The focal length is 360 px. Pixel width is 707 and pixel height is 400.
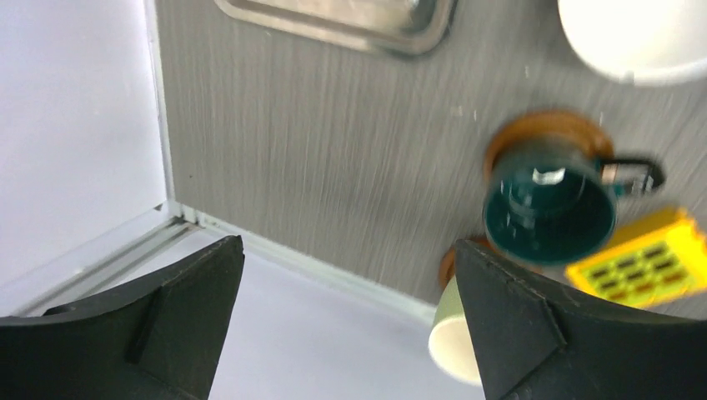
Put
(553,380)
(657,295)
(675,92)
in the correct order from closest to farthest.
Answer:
(553,380) → (675,92) → (657,295)

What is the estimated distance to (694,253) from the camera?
291mm

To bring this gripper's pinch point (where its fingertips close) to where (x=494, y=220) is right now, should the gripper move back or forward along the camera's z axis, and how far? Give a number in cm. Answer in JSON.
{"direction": "forward", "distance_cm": 14.1}

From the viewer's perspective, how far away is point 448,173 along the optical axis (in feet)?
1.225

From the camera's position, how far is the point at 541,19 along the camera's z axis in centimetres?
28.9

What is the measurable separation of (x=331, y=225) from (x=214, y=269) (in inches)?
13.48

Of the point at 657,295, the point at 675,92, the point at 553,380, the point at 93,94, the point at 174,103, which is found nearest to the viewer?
the point at 553,380

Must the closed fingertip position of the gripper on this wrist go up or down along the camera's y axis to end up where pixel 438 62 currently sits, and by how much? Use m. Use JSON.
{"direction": "up", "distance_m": 0.147}

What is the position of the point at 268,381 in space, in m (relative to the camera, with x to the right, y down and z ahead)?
(-0.100, 0.210, 0.420)

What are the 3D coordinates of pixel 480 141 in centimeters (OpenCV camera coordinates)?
(12.3, -5.9, 34.7)

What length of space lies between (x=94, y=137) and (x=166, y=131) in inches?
3.49

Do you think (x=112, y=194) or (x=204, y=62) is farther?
(x=112, y=194)

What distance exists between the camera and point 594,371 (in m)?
0.064

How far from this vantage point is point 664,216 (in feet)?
0.997

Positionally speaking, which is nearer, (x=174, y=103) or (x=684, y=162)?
(x=684, y=162)

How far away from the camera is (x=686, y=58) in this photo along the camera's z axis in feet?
0.655

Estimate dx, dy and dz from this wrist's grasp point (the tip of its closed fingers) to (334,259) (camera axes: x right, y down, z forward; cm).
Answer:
(-2.2, 5.9, 33.5)

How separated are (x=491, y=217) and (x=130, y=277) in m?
0.498

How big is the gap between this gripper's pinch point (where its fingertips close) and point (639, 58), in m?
0.207

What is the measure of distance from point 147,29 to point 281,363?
44.9 cm

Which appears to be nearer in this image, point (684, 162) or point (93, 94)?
point (684, 162)

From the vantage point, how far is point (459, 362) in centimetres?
33.6

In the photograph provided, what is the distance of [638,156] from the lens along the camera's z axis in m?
0.304

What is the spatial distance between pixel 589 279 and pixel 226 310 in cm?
33.4

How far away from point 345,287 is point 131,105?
385mm

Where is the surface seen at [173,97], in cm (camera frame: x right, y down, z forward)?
(-23.5, -13.7, 46.9)

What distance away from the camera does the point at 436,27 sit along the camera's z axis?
31.9cm
